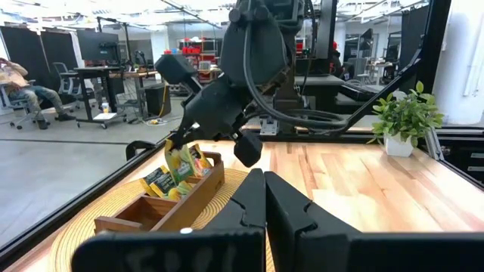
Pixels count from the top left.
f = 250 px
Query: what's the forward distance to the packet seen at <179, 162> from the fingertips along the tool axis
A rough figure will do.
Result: ~26 cm
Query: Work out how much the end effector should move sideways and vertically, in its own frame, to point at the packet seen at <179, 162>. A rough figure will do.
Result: 12 cm left, 12 cm down
